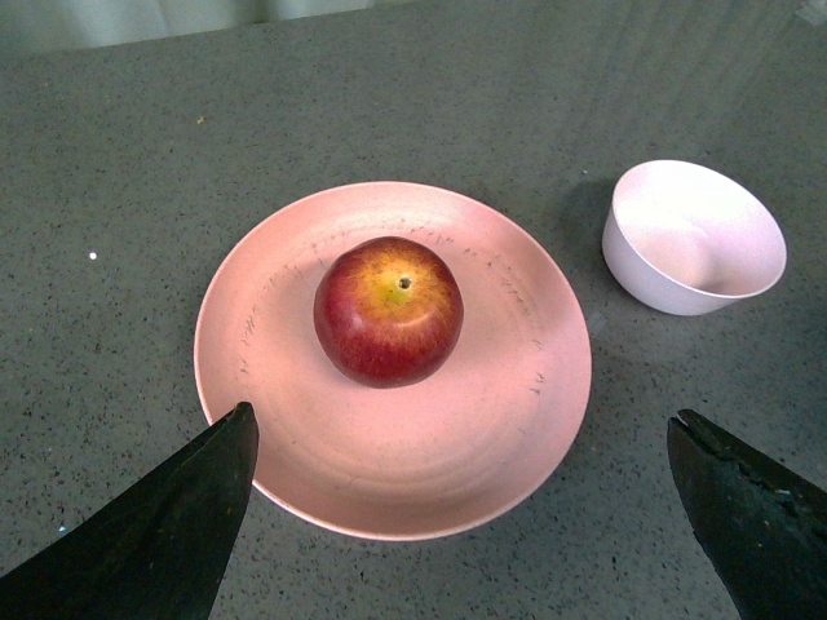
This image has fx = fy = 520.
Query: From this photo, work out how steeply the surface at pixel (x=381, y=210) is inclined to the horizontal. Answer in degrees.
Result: Around 50°.
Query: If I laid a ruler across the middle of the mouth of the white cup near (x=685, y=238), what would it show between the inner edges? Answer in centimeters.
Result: Around 11 centimetres.
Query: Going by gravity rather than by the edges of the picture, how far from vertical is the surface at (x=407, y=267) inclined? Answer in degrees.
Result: Around 84°.
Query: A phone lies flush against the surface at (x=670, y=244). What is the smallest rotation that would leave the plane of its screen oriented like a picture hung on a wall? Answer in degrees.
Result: Around 88°.
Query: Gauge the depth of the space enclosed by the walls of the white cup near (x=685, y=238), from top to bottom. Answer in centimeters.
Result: Around 4 centimetres.
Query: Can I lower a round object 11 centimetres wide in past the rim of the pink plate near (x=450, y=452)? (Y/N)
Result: Y.
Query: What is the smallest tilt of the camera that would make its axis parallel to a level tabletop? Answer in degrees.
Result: Around 57°.
